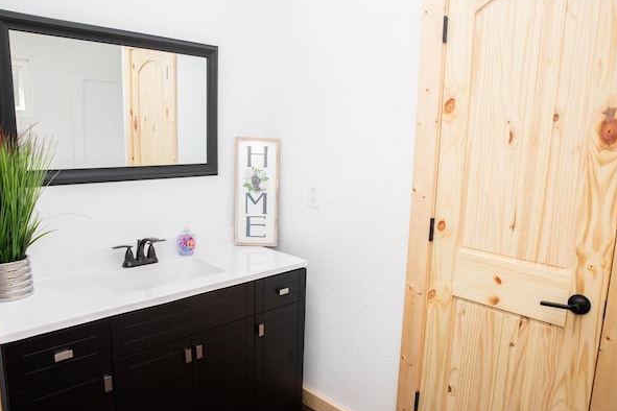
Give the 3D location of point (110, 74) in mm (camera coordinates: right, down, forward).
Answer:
(-841, -555, 1916)

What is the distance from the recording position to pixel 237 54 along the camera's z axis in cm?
238

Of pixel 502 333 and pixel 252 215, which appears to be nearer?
pixel 502 333

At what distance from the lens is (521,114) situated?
62.0 inches

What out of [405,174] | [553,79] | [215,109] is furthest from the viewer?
[215,109]

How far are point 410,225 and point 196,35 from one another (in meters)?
1.37

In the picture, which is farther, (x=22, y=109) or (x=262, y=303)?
(x=262, y=303)

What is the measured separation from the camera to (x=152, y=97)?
2058 mm

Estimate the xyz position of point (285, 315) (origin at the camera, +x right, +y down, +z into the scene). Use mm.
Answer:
(-110, 527, 2152)

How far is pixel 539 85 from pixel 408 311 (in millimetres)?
1028

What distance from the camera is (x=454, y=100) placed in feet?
5.68

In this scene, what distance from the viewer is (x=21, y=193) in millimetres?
1530

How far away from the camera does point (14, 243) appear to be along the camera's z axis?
154cm

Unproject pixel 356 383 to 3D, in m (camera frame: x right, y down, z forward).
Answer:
(0.24, 0.88, 2.22)

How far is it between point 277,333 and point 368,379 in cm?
50

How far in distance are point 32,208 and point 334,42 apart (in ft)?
4.76

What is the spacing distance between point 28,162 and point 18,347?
2.35ft

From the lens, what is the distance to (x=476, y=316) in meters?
1.75

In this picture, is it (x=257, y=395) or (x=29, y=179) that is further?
(x=257, y=395)

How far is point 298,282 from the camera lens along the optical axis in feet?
7.19

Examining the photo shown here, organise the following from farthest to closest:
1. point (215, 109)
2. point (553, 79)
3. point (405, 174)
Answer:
point (215, 109)
point (405, 174)
point (553, 79)

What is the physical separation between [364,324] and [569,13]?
4.92ft

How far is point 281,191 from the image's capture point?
8.15ft
